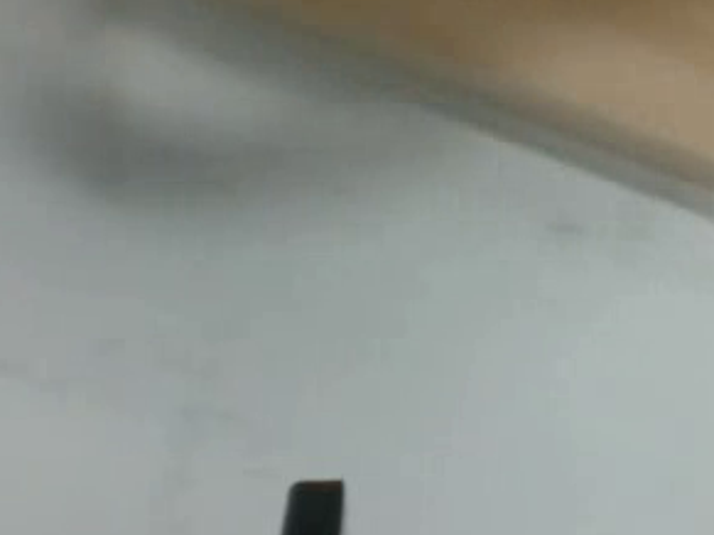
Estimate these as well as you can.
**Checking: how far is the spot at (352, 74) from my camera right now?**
approx. 0.375m

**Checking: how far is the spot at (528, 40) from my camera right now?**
approx. 0.371m

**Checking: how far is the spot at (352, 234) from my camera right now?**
approx. 0.366m

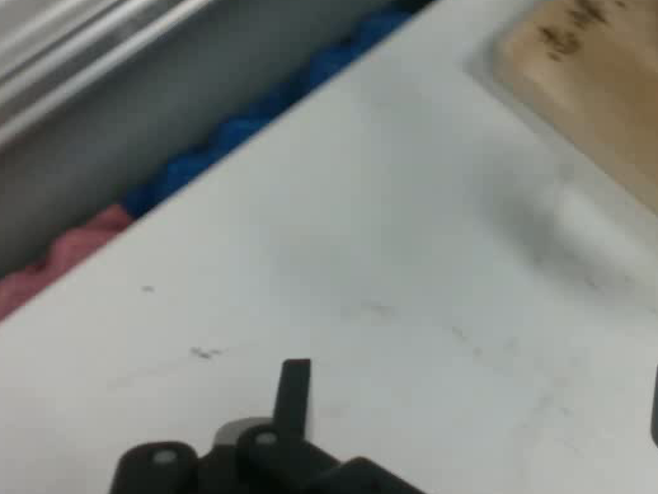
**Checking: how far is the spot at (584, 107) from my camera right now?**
approx. 0.359m

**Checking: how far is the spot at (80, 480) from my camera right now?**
approx. 0.312m

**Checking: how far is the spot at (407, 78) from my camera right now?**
approx. 0.372m

